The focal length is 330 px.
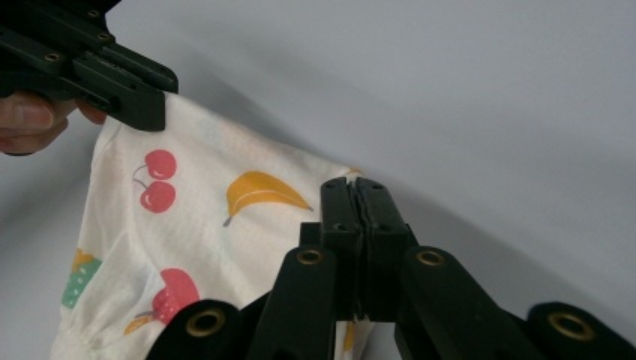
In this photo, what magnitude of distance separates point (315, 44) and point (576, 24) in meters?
0.15

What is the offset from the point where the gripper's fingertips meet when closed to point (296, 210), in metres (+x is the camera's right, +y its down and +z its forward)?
(-0.017, 0.005, 0.010)

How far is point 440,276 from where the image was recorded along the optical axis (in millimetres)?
62

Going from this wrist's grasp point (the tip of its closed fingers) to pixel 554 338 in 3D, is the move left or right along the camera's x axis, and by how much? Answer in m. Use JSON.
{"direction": "right", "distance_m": 0.028}

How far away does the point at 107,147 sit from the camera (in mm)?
173

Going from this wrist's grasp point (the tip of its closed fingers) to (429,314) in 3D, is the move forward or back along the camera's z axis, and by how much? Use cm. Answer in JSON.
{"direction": "back", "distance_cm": 5.8}

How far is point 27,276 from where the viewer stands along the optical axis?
8.78 inches

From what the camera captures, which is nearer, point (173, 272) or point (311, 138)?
point (173, 272)

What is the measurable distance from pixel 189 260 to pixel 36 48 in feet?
0.38

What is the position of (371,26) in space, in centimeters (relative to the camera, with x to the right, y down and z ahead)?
(3.8, -10.7, 22.7)

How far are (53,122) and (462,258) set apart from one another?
0.22 meters

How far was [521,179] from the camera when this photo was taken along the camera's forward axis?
141mm

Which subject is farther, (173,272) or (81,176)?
(81,176)

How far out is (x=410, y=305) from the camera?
0.07m

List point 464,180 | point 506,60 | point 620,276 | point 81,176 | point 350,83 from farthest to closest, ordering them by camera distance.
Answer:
point 81,176
point 350,83
point 506,60
point 464,180
point 620,276

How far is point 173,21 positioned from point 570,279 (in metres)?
0.39

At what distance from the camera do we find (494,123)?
15.8cm

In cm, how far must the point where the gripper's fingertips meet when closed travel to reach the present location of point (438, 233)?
5.5

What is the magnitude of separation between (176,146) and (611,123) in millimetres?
198

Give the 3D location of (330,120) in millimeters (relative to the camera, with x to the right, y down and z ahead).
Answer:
(8, -35, 196)

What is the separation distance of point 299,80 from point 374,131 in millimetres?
74

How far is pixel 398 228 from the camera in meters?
0.08

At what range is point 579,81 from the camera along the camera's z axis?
0.15 m

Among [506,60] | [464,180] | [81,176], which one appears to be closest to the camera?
[464,180]

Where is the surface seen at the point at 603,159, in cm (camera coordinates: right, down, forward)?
(11.8, -0.8, 13.4)

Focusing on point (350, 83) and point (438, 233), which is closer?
point (438, 233)

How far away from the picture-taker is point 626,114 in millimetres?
139
